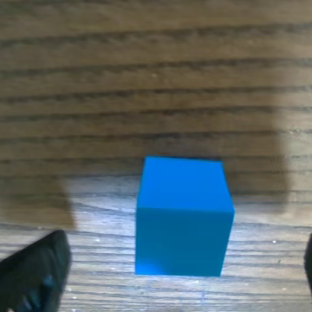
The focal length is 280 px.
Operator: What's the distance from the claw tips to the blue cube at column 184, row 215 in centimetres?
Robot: My estimate: 2.7 centimeters.
